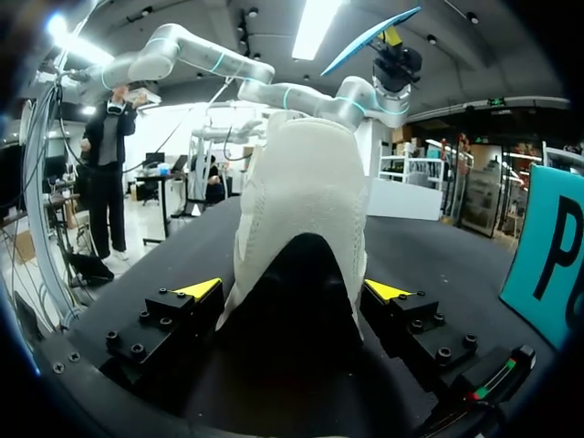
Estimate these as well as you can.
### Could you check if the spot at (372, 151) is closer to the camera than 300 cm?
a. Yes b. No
b. No

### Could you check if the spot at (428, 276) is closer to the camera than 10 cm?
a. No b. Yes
a. No

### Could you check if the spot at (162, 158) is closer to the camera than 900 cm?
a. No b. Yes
b. Yes

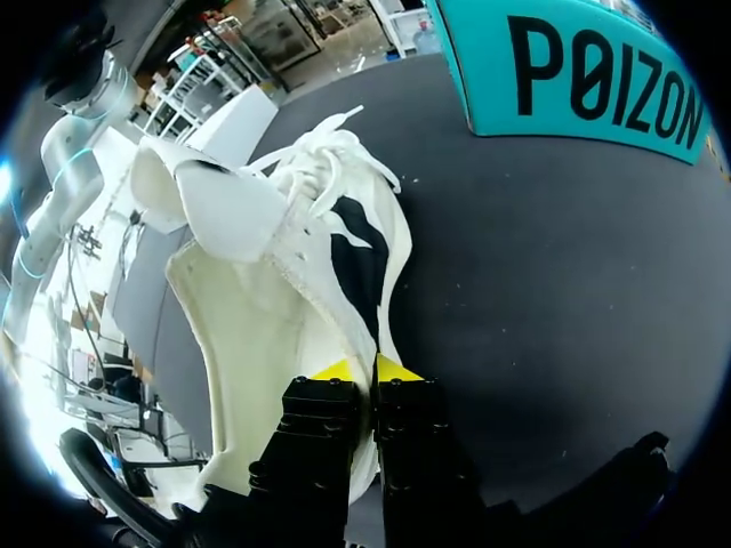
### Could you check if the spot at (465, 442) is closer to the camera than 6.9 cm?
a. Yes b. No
b. No

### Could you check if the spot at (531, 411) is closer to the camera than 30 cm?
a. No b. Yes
b. Yes

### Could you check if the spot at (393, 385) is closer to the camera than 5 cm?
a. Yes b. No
b. No

